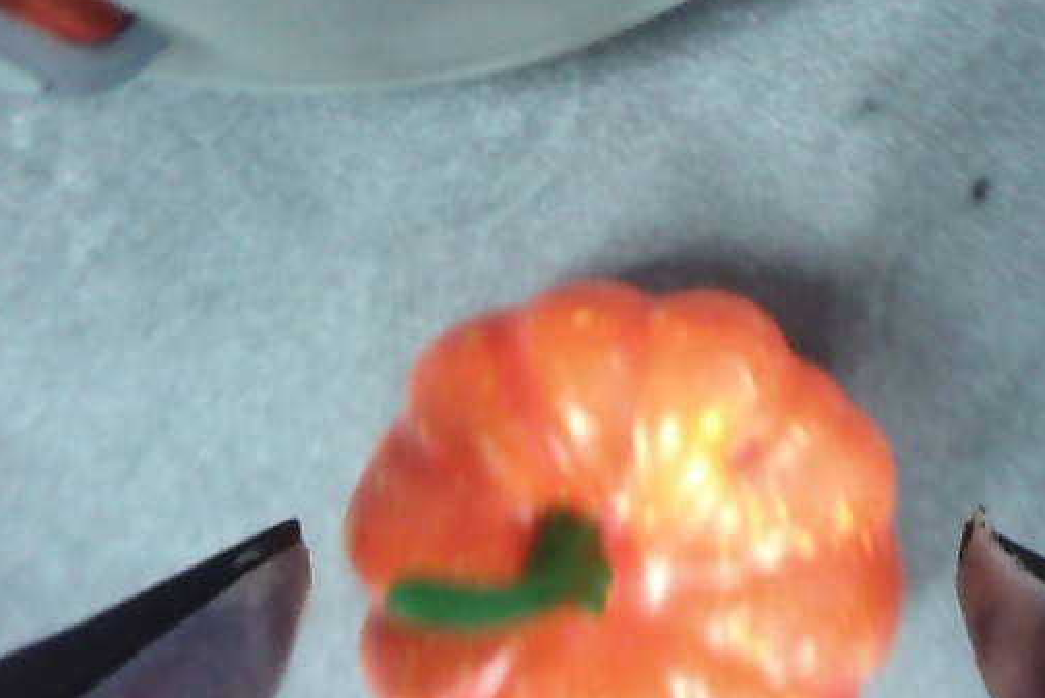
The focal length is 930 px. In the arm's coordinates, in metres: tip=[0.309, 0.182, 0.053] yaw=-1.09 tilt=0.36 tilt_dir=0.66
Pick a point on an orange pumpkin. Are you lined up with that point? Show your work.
Orange pumpkin: at (617, 529)
Going straight down, the gripper lands at: (636, 546)
Error right in the image ≈ -0.001 m
Error up in the image ≈ 0.005 m
Image right, in the arm's axes = (cos(yaw), sin(yaw)) = (cos(-1.09), sin(-1.09)) = (0.462, -0.887)
Image up, in the arm's axes = (-sin(yaw), cos(yaw)) = (0.887, 0.462)
Move = error right · image right + error up · image up = -0.001 · (0.462, -0.887) + 0.005 · (0.887, 0.462) = (0.004, 0.003) m
Goal = tip + move = (0.309, 0.182) + (0.004, 0.003) = (0.313, 0.185) m
Length of the move = √(0.004² + 0.003²) = 0.005 m
Lined up (within 0.02 m)? 0.005 < 0.02, so yes
